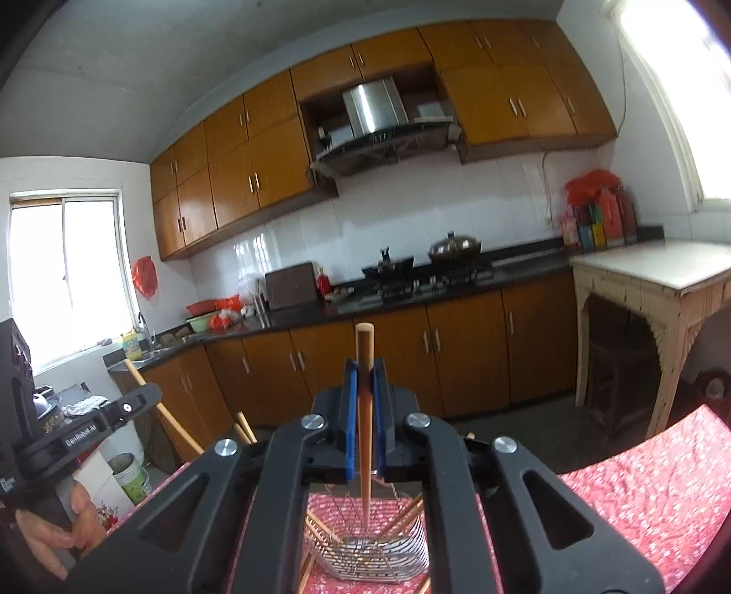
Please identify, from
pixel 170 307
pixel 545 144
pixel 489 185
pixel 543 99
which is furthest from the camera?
pixel 170 307

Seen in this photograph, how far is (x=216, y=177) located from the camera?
1.67 m

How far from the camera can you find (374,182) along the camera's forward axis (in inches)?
70.65

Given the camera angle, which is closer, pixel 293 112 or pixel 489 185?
pixel 293 112

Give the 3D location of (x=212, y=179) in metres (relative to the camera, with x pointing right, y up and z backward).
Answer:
(-1.098, 0.854, -1.684)

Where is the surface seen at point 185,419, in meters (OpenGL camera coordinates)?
(-1.136, -0.771, -1.394)

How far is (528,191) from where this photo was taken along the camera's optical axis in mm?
1542

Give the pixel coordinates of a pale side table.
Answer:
(648,274)

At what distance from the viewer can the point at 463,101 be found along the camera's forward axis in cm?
121.0

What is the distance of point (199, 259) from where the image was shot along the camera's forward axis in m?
2.31

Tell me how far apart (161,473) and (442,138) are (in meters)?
2.82

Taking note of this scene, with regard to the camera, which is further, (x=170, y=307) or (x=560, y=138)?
(x=170, y=307)

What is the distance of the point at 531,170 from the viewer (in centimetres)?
150.5

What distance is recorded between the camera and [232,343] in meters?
1.64

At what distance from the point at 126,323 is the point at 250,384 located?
3.858 ft

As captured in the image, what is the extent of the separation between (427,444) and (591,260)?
1.31 m

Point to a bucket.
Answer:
[133,475]

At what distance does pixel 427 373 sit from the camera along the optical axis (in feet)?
4.51

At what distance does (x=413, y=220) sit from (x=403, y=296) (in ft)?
2.10
